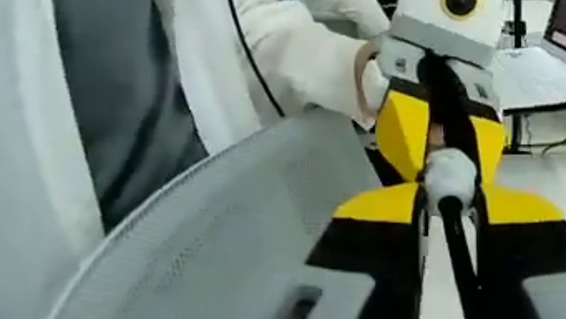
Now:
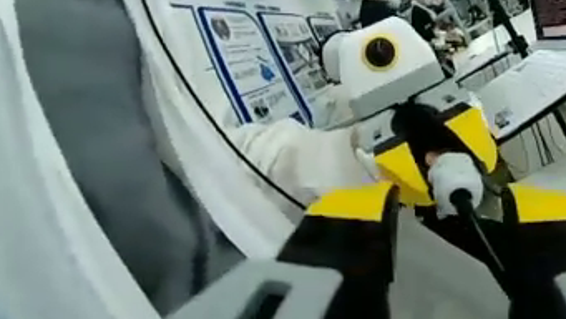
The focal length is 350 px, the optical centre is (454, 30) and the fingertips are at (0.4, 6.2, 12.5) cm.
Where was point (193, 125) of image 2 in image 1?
out of view
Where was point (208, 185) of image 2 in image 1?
[190, 42]
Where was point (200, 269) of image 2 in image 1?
[145, 133]
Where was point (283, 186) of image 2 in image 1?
[259, 64]
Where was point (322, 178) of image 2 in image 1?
[309, 75]
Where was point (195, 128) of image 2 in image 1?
out of view
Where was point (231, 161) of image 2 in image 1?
[224, 24]
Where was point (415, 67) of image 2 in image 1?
[480, 39]
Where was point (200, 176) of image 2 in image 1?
[185, 30]
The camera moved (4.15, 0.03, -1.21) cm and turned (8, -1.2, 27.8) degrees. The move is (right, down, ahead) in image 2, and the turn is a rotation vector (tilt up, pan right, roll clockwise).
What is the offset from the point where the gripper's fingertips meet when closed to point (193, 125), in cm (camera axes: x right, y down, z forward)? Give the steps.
In image 1: out of view, so can't triangulate
Depth ≈ 23.7 cm
Right of the camera ≈ -23.1 cm
Down from the camera ≈ 8.4 cm
Offset = (right, down, depth) - fingertips = (-23.1, 8.4, 23.7) - (0.4, 6.2, 12.5) = (-23.5, 2.2, 11.2) cm
Would closing now pinch that exact spot? no
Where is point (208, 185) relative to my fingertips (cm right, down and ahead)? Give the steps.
In image 1: (190, 42)
Lens distortion: too large to triangulate
Depth ≈ 21.8 cm
Right of the camera ≈ -20.7 cm
Down from the camera ≈ 13.0 cm
Offset = (right, down, depth) - fingertips = (-20.7, 13.0, 21.8) - (0.4, 6.2, 12.5) = (-21.1, 6.8, 9.3) cm
Would closing now pinch that exact spot? no
